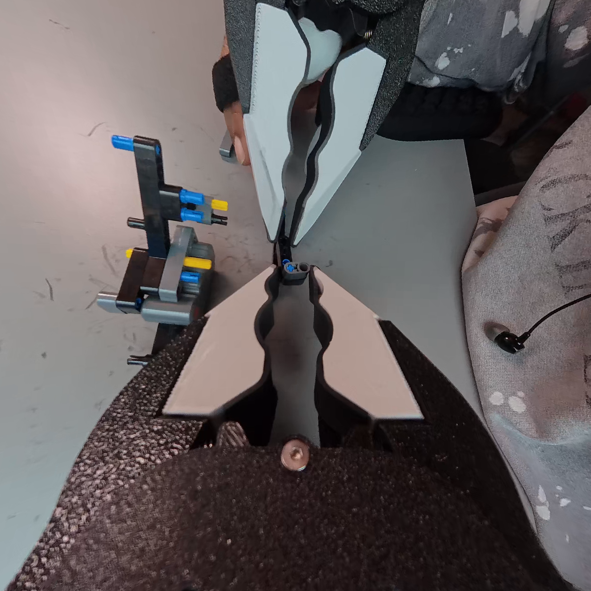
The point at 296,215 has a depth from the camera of 0.148 m.
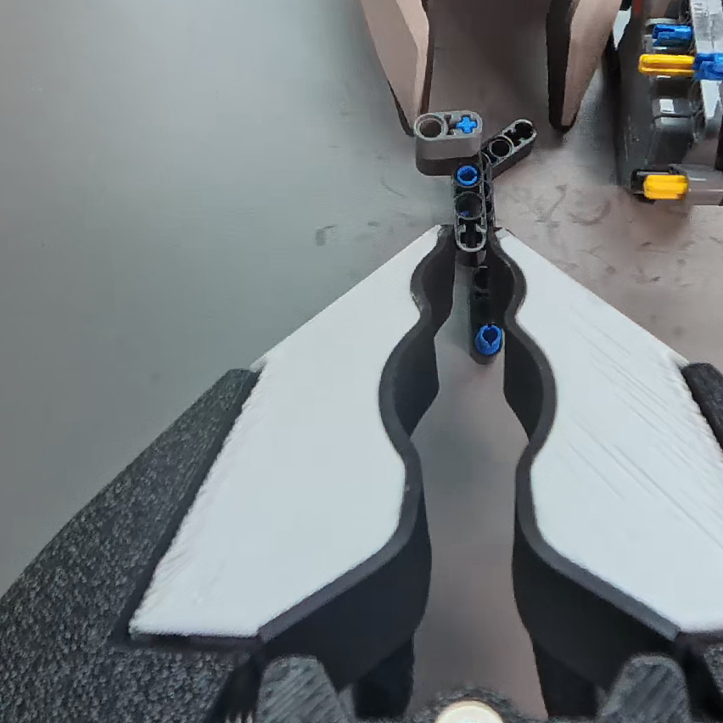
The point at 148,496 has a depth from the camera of 0.083 m.
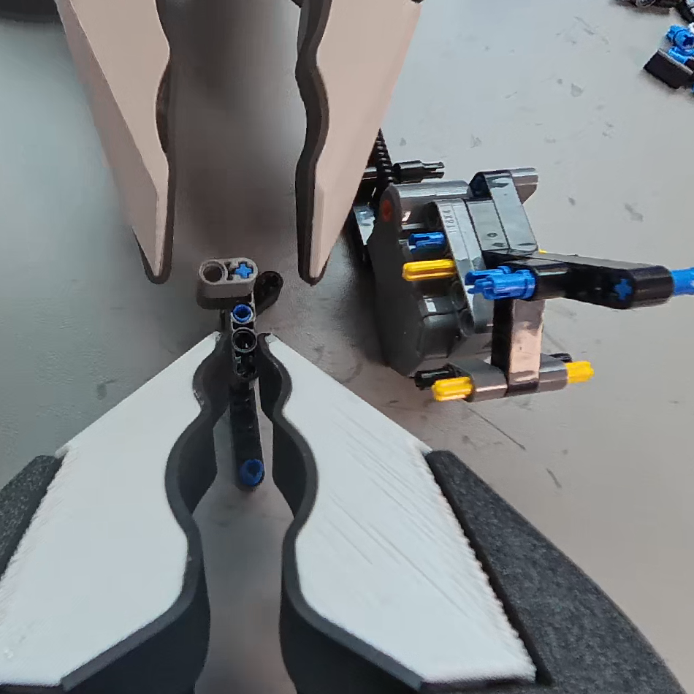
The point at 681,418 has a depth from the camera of 0.206 m.
